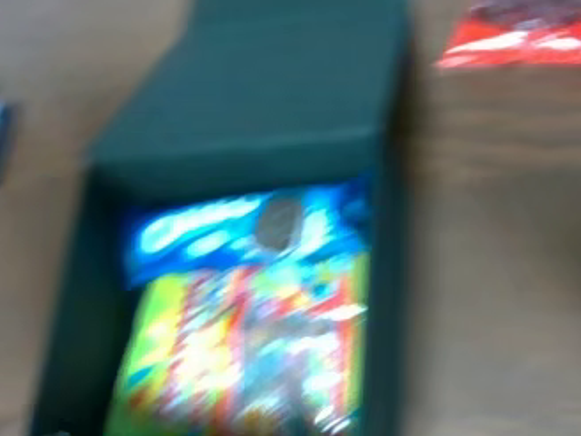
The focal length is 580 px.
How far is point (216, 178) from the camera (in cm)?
36.9
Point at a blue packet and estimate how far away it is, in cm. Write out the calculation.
Location: (300, 224)
Endpoints: (241, 195), (250, 263)
Size in the image = sqrt((250 - 241)^2 + (263 - 195)^2) = 69 px
Actual size ≈ 4.4 cm
Depth = focal length * actual size / size in the image = 580 * 4.4 / 69 = 37.0 cm
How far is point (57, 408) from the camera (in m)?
0.338
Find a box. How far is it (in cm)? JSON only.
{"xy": [257, 112], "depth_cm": 36.0}
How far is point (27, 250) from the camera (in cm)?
46.4
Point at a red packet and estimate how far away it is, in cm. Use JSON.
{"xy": [544, 13], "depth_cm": 37.4}
